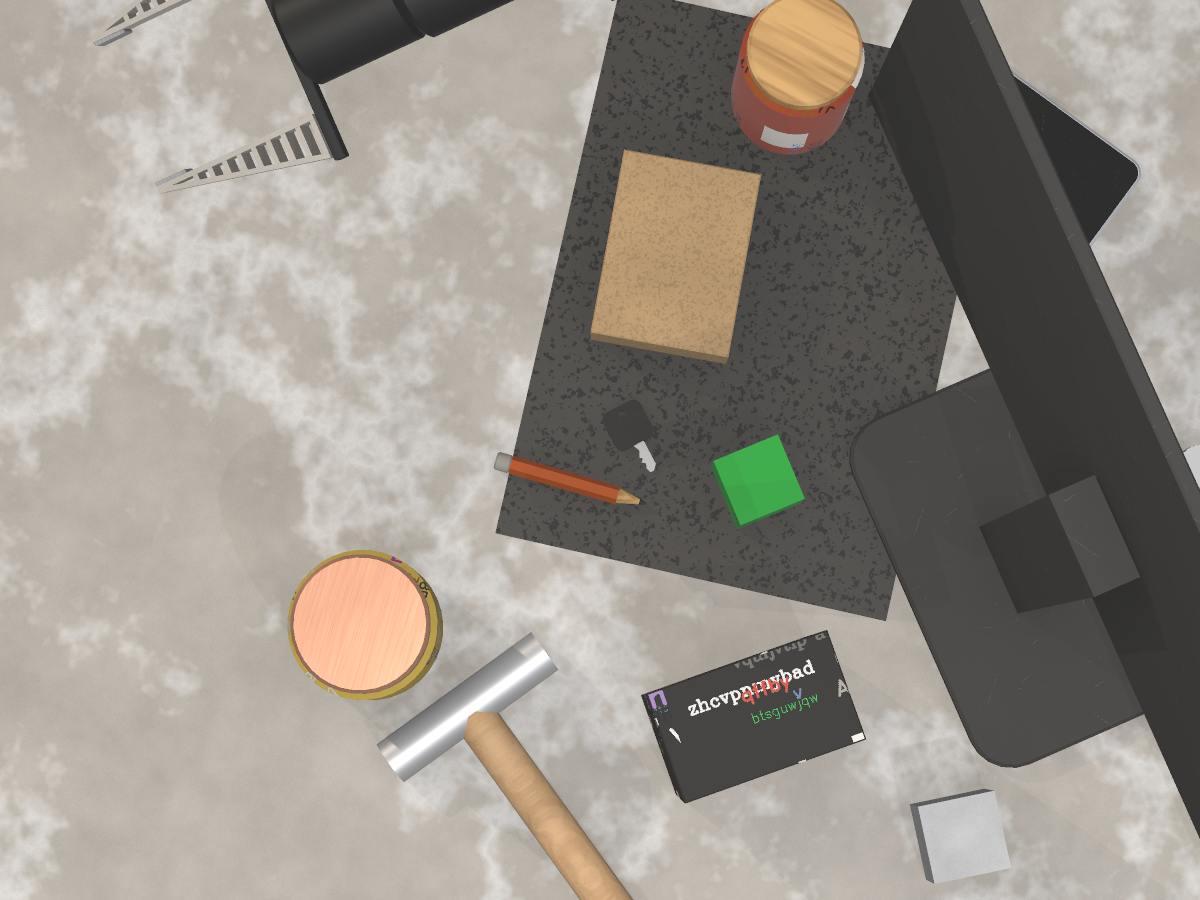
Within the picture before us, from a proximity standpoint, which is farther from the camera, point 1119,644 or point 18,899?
point 18,899

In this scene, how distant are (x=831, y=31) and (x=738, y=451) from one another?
24.8 cm

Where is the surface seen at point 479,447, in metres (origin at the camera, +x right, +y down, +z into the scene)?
(-0.071, -0.001, 1.796)

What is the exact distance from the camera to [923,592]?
1.780m

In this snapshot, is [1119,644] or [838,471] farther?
[838,471]

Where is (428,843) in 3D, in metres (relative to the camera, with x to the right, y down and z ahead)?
(-0.099, 0.228, 1.777)

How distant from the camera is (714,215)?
1772 mm

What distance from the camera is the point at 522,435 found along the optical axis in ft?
5.894

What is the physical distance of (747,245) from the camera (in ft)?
5.810

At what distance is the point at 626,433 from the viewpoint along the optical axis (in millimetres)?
1793

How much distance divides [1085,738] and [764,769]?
0.253m

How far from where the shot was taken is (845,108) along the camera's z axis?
1732 mm

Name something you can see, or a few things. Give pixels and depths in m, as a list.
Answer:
- hammer (506, 761): 1.755 m
- jar (365, 625): 1.692 m

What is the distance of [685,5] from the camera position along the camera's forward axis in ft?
5.965

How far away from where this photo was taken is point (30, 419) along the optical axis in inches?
70.72

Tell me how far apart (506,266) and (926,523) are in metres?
0.289

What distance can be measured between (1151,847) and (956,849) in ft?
0.416
